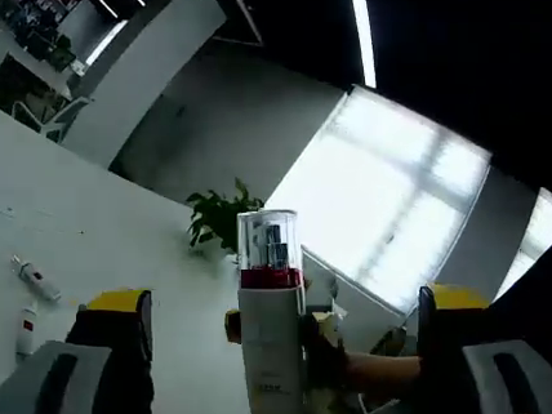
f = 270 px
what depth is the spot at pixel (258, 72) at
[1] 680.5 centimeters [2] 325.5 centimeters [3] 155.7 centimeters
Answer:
2
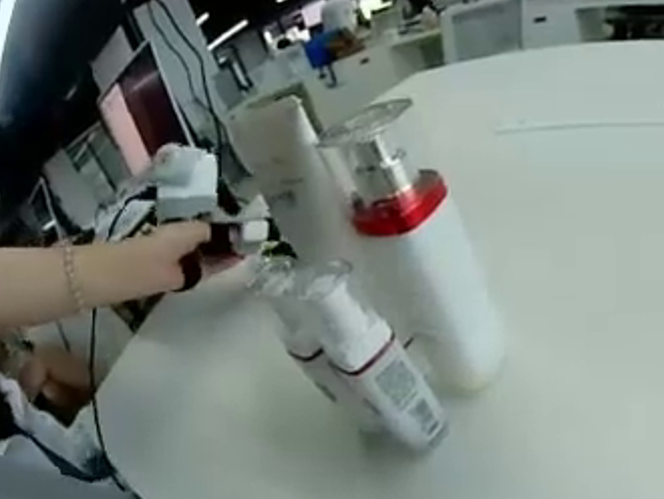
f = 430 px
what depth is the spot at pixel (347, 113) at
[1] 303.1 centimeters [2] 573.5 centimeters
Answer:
1
